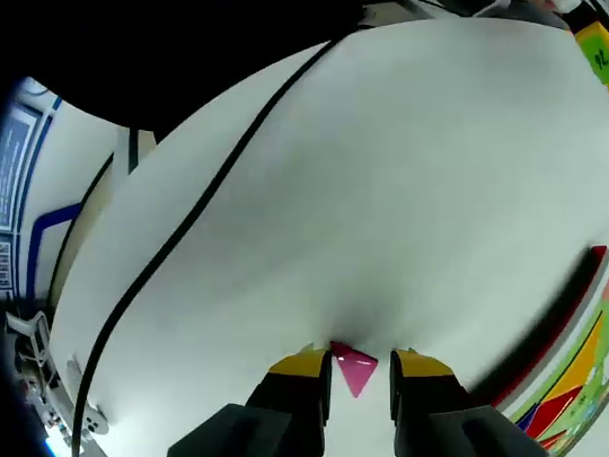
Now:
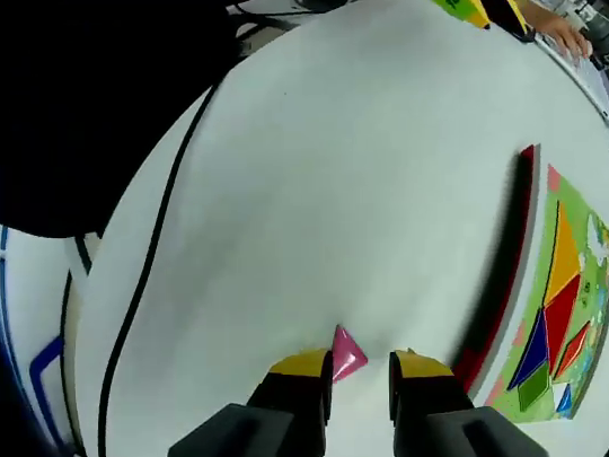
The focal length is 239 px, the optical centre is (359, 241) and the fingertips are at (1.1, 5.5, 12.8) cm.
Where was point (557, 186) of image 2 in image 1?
[607, 298]
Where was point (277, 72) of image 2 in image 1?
[398, 57]
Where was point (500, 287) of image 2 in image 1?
[518, 365]
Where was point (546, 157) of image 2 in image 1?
out of view
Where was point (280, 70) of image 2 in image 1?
[401, 56]
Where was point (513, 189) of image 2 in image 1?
[570, 280]
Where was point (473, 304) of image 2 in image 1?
[490, 366]
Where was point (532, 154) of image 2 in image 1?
[602, 257]
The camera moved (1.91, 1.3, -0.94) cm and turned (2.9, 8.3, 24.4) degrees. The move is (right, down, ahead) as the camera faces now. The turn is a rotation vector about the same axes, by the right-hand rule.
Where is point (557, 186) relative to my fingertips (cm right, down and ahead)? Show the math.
In image 1: (607, 298)
Lens distortion: too large to triangulate
Depth by eye ≈ 14.5 cm
Right of the camera ≈ 16.6 cm
Down from the camera ≈ -4.6 cm
Offset = (right, down, depth) - fingertips = (16.6, -4.6, 14.5) - (1.1, 5.5, 12.8) = (15.5, -10.1, 1.7) cm
Between the fingers? no
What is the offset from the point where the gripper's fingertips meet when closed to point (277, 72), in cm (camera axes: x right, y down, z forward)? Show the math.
In image 1: (398, 57)
Lens distortion: too large to triangulate
Depth by eye ≈ 15.0 cm
Right of the camera ≈ -6.7 cm
Down from the camera ≈ -13.8 cm
Offset = (right, down, depth) - fingertips = (-6.7, -13.8, 15.0) - (1.1, 5.5, 12.8) = (-7.8, -19.3, 2.2) cm
Between the fingers? no
